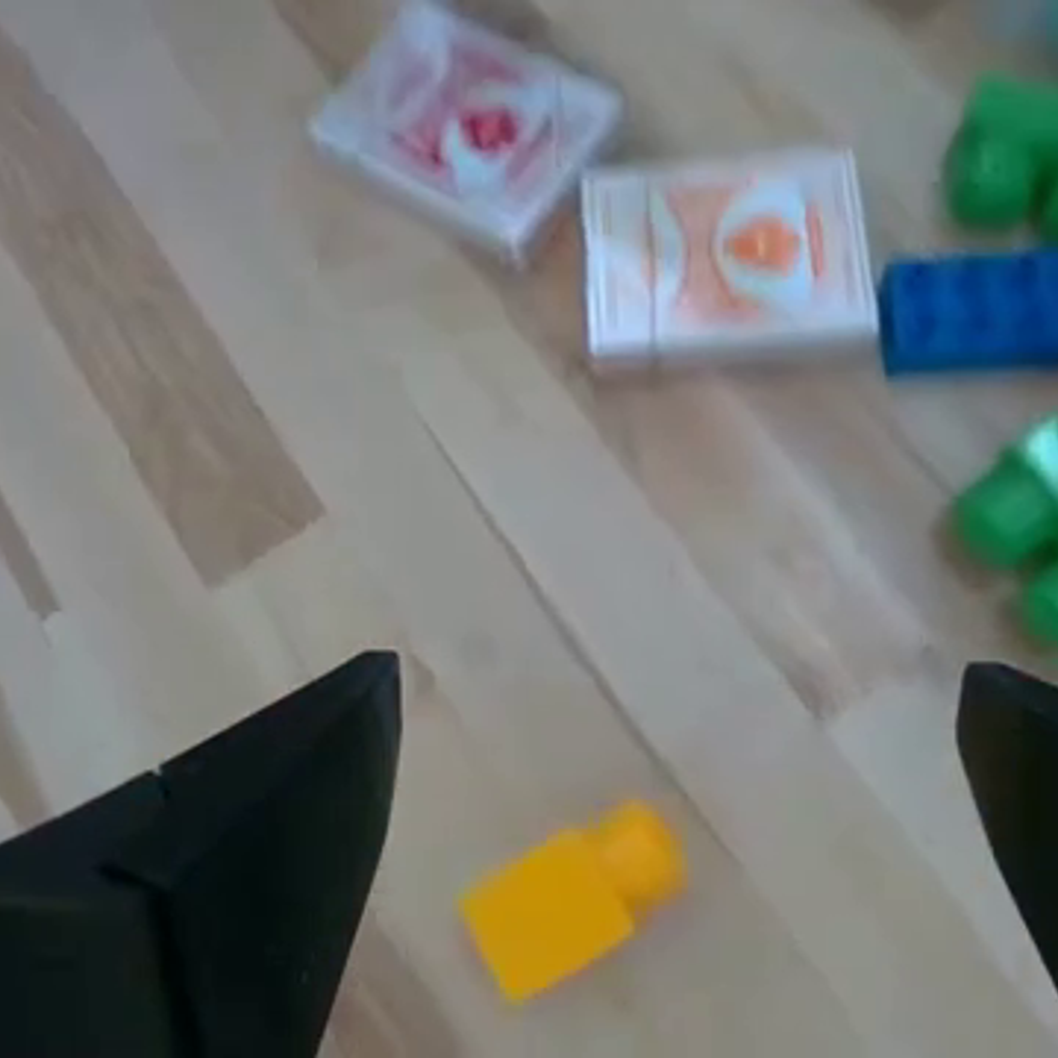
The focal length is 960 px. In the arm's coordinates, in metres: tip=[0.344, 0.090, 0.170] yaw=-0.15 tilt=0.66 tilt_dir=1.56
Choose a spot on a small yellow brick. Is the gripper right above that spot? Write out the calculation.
Small yellow brick: at (571, 900)
Spot straight below the gripper: (695, 775)
Gap right in the image ~ -0.033 m
Gap up in the image ~ -0.033 m
Image right, in the arm's axes = (cos(yaw), sin(yaw)) = (cos(-0.15), sin(-0.15)) = (0.989, -0.149)
Image up, in the arm's axes = (-sin(yaw), cos(yaw)) = (0.149, 0.989)
Move = gap right * image right + gap up * image up = -0.033 * (0.989, -0.149) + (-0.033) * (0.149, 0.989) = (-0.038, -0.028) m
Goal = tip + move = (0.344, 0.090) + (-0.038, -0.028) = (0.306, 0.062) m
Length of the move = sqrt((-0.038)**2 + (-0.028)**2) = 0.047 m
Lined up (within 0.02 m)? 0.047 >= 0.02, so no
